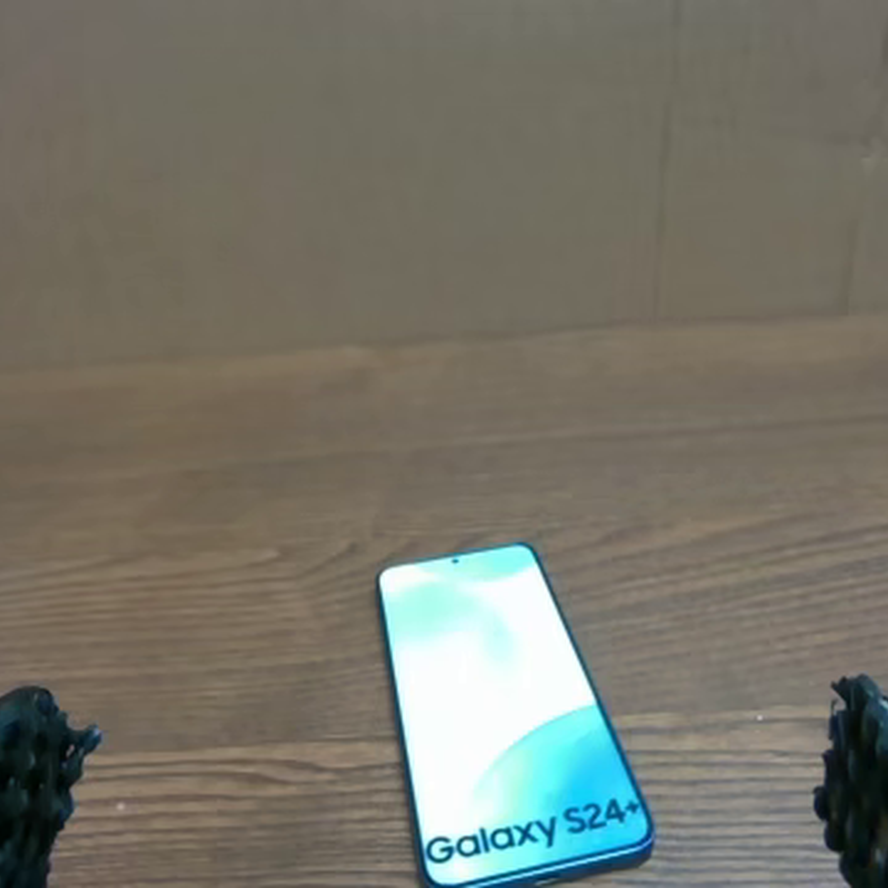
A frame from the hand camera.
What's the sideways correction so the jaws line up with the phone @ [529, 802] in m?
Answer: 0.025 meters right
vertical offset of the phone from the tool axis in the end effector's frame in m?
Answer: 0.149 meters down
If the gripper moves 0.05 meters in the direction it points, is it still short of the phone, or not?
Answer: Yes
